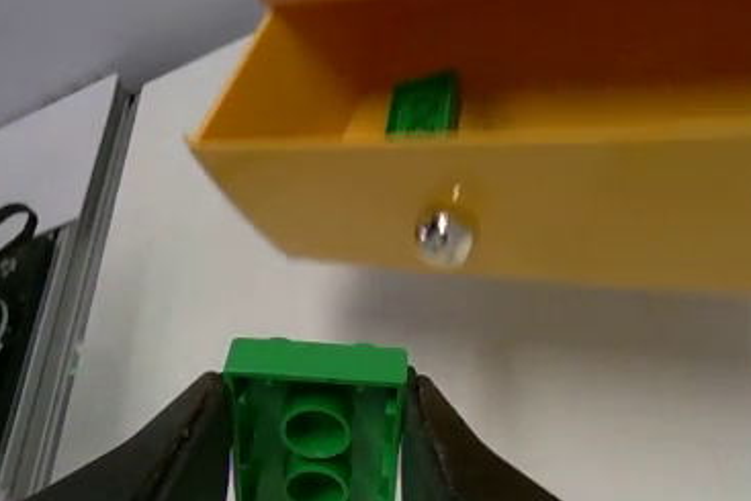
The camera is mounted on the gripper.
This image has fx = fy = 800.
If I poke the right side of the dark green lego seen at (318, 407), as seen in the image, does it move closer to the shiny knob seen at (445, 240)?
No.
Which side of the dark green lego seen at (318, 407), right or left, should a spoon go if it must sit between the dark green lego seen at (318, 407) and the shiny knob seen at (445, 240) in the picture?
Right.
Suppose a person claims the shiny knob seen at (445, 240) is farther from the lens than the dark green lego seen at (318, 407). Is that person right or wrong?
Right.
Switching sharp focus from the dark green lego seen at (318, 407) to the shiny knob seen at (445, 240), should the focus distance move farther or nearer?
Farther.
